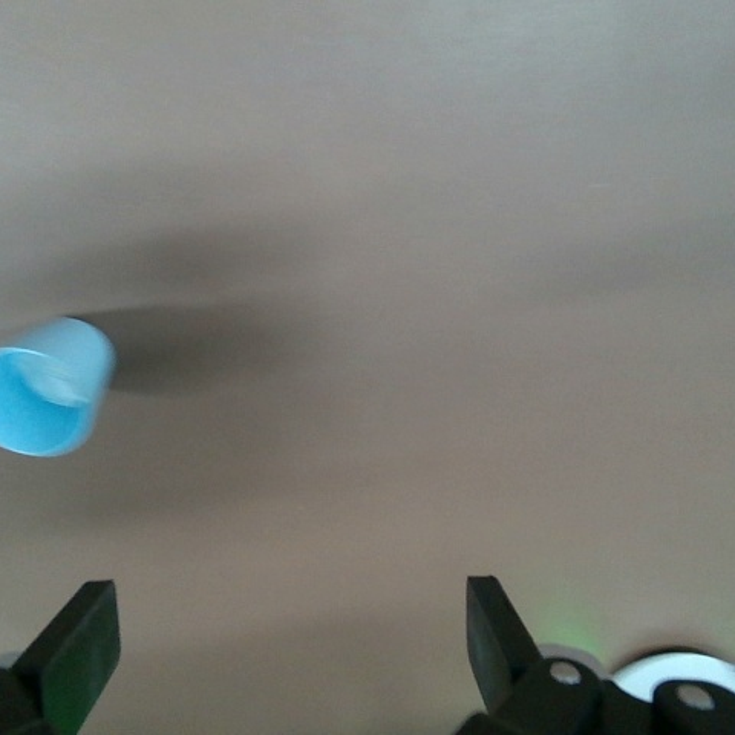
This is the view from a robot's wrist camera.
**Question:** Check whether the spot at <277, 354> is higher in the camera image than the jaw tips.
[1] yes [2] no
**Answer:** [1] yes

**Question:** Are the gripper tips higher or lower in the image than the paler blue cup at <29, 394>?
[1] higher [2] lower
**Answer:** [2] lower

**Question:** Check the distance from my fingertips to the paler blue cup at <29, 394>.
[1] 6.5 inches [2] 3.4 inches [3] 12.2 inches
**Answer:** [3] 12.2 inches

